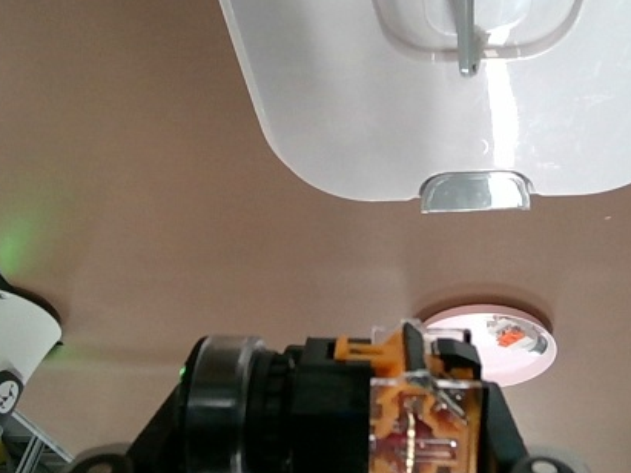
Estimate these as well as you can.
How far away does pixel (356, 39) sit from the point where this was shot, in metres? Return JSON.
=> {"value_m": 0.274}
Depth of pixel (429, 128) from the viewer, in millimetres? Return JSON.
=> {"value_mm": 308}
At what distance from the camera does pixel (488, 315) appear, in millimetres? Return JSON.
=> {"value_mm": 674}
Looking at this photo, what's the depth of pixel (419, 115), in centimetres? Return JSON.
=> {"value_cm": 30.3}
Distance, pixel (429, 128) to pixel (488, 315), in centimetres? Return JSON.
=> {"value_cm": 41.9}
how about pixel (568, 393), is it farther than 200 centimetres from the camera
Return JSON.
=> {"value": false}
